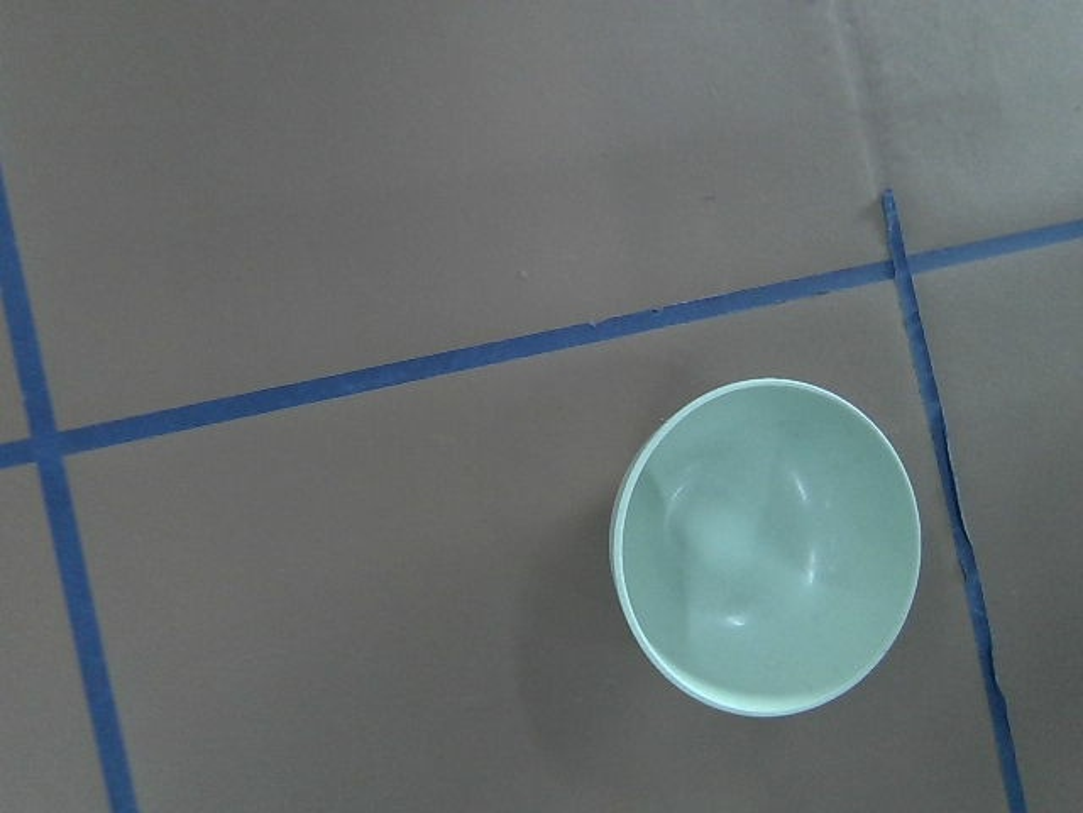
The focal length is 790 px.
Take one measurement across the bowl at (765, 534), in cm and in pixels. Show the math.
Actual size ≈ 13.6 cm
Edges: (765, 380), (765, 715)
Size in the image = 715 - 380 = 335 px
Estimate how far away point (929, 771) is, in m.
0.39
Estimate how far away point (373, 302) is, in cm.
34.5
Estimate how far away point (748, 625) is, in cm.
36.1
